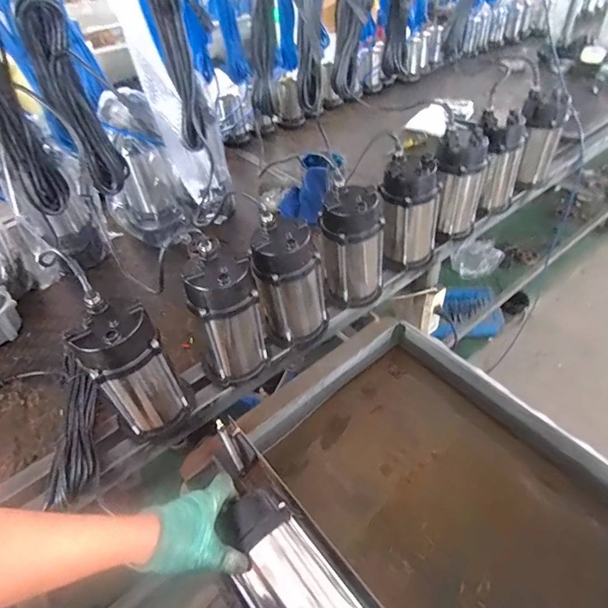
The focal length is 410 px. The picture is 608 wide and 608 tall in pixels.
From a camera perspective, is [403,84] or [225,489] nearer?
[225,489]

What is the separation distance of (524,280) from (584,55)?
1.142 metres

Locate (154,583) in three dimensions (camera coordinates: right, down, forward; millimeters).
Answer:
(-443, 828, 1209)

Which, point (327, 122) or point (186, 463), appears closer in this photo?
point (186, 463)

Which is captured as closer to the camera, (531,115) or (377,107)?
(531,115)

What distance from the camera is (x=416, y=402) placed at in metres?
1.018

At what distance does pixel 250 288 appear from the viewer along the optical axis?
711 millimetres

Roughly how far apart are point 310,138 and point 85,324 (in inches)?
56.71

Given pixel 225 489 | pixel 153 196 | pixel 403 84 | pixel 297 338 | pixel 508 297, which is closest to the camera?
pixel 225 489

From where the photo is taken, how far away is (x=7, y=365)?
0.928 m

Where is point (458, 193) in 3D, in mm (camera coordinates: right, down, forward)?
(388, -278, 1026)

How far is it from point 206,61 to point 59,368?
96.4 centimetres

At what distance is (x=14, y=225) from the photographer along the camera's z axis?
1029 mm

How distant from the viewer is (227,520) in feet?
1.771

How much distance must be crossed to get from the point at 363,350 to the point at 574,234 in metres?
1.889

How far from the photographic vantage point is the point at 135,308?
636 millimetres

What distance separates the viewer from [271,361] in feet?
2.807

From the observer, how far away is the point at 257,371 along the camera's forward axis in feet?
2.745

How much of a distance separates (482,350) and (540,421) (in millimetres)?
1178

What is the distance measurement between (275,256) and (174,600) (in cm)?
113.5

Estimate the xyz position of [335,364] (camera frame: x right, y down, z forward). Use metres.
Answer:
(0.066, 0.126, 0.857)

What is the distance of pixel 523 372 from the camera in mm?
1778

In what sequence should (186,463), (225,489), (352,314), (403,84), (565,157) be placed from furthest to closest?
1. (403,84)
2. (565,157)
3. (352,314)
4. (186,463)
5. (225,489)
